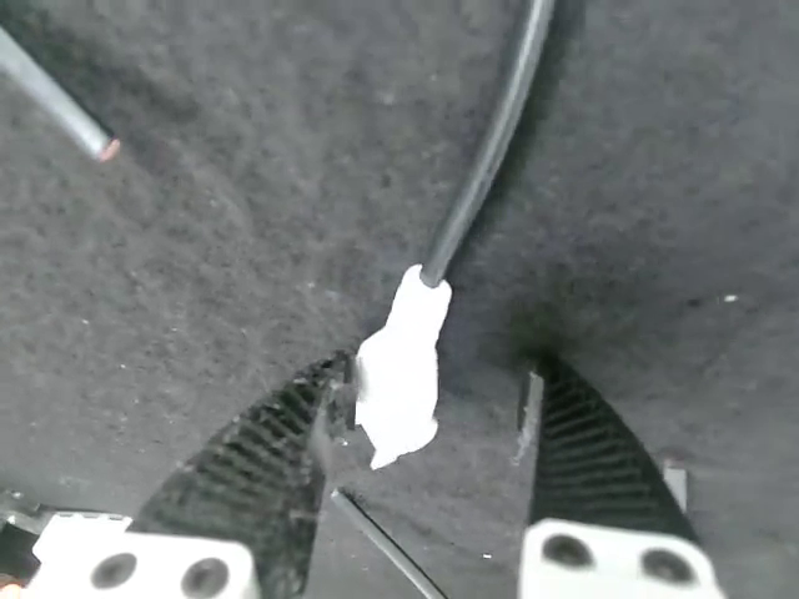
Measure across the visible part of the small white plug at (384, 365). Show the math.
True size ≈ 1.9 cm
Endpoints: (355, 362), (437, 371)
Size in pixels = √((437 - 355)² + (371 - 362)²) = 82 px
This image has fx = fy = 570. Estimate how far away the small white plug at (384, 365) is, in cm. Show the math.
Depth = focal length × true size / size in pixels = 570 × 1.9 / 82 = 13.2 cm
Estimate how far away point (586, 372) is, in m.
0.12
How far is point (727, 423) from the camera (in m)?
0.12
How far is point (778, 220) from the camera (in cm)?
8.3
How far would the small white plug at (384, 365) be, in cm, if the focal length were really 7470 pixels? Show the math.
Depth = focal length × true size / size in pixels = 7470 × 1.9 / 82 = 173.1 cm
